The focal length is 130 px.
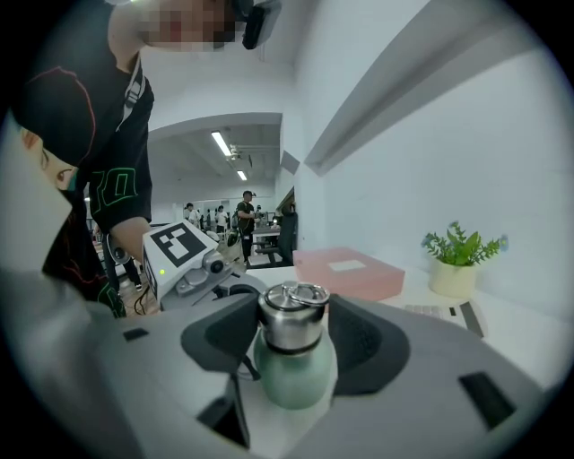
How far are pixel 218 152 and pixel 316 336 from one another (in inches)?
181.54

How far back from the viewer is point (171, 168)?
11.836ft

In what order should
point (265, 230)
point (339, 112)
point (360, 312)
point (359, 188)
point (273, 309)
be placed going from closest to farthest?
1. point (360, 312)
2. point (273, 309)
3. point (339, 112)
4. point (359, 188)
5. point (265, 230)

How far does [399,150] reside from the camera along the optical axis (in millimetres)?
405

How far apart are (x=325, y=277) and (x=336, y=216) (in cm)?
79.2

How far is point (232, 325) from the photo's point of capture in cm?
6.3

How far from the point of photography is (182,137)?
2352 millimetres

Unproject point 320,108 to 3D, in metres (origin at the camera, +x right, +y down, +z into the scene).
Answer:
(0.188, -0.779, 0.701)

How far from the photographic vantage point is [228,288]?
0.509 ft

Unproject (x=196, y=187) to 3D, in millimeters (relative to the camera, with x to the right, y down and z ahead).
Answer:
(-3354, -1450, 4123)

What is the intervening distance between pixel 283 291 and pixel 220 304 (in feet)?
0.155

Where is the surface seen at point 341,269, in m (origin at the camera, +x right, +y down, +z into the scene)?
(0.124, 0.102, 0.320)

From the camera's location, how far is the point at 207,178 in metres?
4.214

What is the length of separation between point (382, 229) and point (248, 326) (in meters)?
0.663

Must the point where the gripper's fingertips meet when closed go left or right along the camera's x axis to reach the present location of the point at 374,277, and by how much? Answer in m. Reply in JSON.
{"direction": "right", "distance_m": 0.189}

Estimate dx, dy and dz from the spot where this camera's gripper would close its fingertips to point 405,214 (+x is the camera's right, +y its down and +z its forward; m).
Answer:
(0.445, -0.107, 0.321)

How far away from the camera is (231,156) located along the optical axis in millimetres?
3330

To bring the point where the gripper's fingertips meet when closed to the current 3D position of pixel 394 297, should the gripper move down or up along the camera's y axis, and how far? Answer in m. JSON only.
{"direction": "down", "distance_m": 0.112}

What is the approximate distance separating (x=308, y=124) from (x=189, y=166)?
4.836 metres

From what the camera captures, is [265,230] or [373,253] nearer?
[373,253]

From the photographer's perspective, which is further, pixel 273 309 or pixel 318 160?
pixel 318 160

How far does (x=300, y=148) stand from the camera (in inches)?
47.29

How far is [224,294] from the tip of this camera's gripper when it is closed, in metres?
0.098

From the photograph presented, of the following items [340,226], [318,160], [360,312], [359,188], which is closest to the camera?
[360,312]

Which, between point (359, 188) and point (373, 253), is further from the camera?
point (359, 188)

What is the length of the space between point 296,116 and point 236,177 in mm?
3915

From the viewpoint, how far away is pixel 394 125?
0.394m
